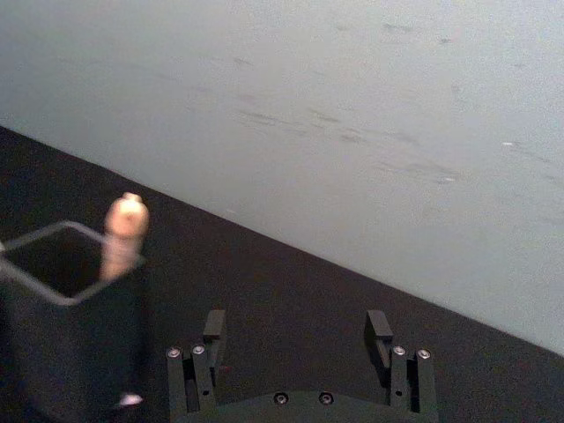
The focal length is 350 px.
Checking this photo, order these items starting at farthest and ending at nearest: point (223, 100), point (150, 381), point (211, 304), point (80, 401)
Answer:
point (223, 100), point (211, 304), point (150, 381), point (80, 401)

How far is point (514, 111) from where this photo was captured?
33.4cm

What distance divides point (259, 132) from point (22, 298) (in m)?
0.33

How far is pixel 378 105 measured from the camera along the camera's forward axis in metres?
0.38

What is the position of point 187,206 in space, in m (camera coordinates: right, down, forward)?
(-0.139, -0.008, 0.520)

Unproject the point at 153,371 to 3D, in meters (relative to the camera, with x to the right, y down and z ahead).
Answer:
(-0.111, 0.140, 0.303)

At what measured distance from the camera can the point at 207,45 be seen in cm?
44.0

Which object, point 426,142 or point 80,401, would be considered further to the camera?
point 426,142

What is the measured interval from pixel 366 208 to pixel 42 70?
1.880 feet

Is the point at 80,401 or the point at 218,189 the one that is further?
the point at 218,189

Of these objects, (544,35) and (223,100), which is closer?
(544,35)

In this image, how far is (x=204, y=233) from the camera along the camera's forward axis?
0.47m

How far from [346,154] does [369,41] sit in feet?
0.41

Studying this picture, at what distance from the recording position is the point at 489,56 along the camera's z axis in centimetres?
32.7

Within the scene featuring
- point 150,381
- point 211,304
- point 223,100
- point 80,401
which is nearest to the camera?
point 80,401

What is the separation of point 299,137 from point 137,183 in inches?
11.11

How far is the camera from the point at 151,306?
1.181 ft

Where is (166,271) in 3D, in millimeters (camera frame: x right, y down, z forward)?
(-131, 70, 402)

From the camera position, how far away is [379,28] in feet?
1.17

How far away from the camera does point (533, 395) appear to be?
343 mm

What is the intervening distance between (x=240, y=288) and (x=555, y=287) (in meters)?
0.35

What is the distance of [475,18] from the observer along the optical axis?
0.32 meters

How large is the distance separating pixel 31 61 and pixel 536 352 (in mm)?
838
